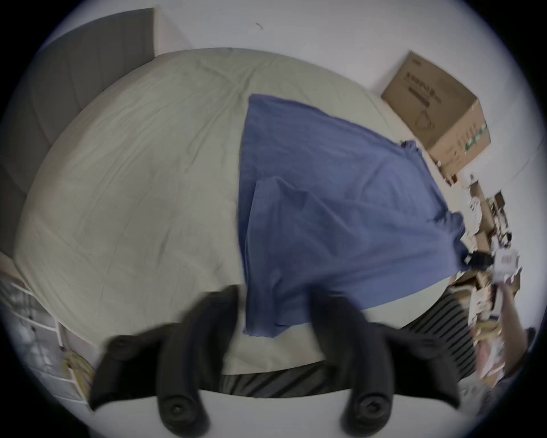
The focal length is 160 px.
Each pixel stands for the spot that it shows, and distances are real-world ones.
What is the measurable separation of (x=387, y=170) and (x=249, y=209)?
0.30 metres

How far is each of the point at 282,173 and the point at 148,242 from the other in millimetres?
171

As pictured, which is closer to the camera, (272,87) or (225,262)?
(225,262)

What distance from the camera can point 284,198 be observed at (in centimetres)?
18.7

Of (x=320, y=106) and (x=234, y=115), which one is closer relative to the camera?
(x=234, y=115)

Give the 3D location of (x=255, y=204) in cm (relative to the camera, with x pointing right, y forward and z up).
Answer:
(-1.9, 17.3, 1.6)

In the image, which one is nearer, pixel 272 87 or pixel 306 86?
pixel 272 87

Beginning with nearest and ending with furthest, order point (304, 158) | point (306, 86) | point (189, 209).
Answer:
point (189, 209)
point (304, 158)
point (306, 86)

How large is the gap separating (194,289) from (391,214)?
11.48 inches

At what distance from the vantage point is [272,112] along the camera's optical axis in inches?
9.56

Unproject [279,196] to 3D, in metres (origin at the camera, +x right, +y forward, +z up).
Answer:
(0.007, 0.185, 0.026)

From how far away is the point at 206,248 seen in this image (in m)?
0.14

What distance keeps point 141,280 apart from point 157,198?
0.09 m

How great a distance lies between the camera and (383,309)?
177mm

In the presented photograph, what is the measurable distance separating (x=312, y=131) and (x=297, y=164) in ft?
0.30

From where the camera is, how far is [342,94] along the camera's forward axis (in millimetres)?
418

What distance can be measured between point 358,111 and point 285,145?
368 millimetres

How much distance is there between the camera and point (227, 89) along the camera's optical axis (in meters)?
0.25

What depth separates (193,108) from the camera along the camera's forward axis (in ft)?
0.69

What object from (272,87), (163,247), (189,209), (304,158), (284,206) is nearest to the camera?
(163,247)

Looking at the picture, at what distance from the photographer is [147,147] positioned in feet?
0.53

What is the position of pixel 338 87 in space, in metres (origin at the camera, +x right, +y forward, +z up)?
(0.245, 0.449, 0.504)

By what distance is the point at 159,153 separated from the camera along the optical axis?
0.538ft
